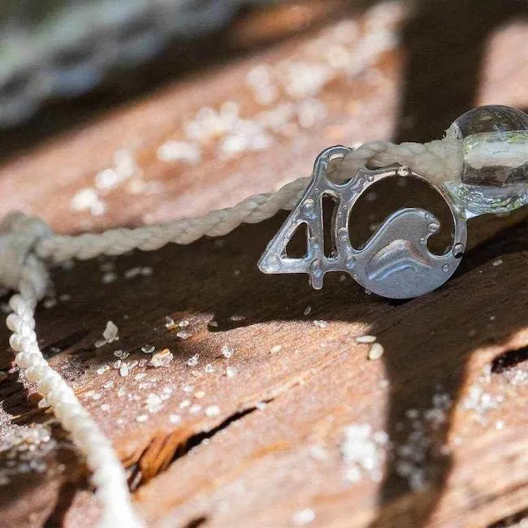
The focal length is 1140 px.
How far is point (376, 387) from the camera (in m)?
0.090
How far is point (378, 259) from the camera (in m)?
0.096
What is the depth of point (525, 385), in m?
0.089
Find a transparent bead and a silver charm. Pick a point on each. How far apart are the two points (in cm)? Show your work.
Transparent bead: pixel (491, 160), depth ≈ 9.5 cm
Silver charm: pixel (382, 252), depth ≈ 9.6 cm
Gap across the image ≈ 1.2 cm
Depth gap = 9.6 - 9.5 = 0.1 cm
Distance = √(gap across the image² + depth gap²) = √(1.2² + 0.1²) = 1.2 cm
